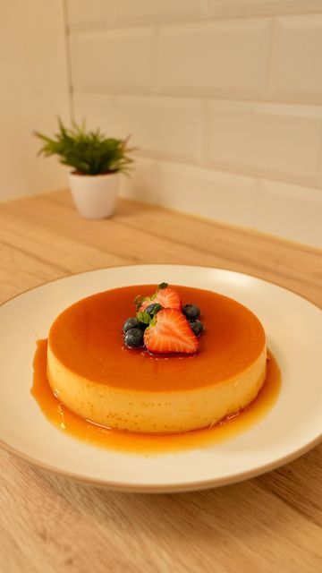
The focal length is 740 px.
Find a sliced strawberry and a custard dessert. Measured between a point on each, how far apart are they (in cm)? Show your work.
Sliced strawberry: at (170, 333), depth ≈ 60.6 cm
Custard dessert: at (153, 371), depth ≈ 59.5 cm
Offset across the image ≈ 3.3 cm
Depth offset = 60.6 - 59.5 = 1.1 cm
Distance = √(offset across the image² + depth offset²) = √(3.3² + 1.1²) = 3.5 cm
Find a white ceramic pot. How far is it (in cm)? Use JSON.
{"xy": [95, 193], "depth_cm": 105.4}
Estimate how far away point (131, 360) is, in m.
0.610
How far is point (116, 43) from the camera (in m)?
1.127
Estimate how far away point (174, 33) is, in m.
1.020
